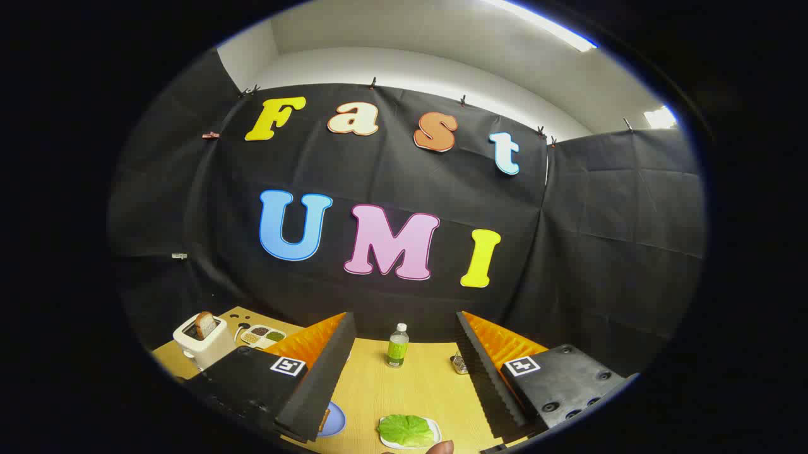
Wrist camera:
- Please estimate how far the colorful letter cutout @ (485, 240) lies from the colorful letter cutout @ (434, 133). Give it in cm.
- About 60.4 cm apart.
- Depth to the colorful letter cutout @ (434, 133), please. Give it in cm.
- 83.2 cm or so.
